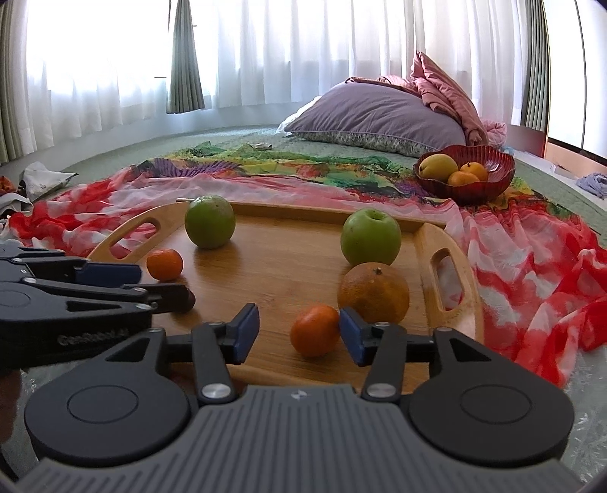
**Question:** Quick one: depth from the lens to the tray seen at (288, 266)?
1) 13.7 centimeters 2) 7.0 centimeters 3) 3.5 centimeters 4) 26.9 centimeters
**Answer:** 4

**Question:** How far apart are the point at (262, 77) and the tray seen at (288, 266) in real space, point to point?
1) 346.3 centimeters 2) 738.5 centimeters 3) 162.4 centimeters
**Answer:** 3

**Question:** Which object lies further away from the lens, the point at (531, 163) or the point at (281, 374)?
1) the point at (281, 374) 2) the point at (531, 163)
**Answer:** 2

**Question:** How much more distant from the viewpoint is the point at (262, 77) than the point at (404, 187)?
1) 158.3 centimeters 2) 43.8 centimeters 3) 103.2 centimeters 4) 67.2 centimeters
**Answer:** 3

